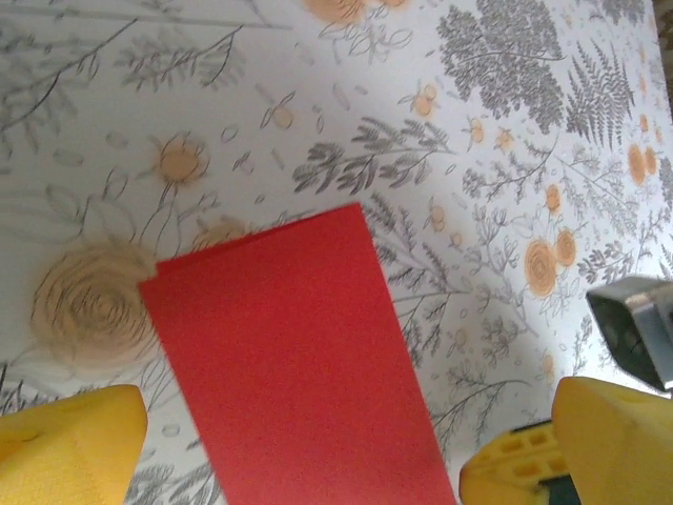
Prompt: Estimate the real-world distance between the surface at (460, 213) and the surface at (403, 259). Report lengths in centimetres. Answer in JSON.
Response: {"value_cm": 5}

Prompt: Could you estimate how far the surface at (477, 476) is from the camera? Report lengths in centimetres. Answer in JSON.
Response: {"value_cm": 17}

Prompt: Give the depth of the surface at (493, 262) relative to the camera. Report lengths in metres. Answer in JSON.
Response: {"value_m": 0.25}

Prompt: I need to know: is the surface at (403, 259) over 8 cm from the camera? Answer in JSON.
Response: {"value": true}

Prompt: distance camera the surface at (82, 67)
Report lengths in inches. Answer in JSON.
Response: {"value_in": 5}

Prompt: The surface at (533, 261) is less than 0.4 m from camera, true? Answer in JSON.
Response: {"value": true}

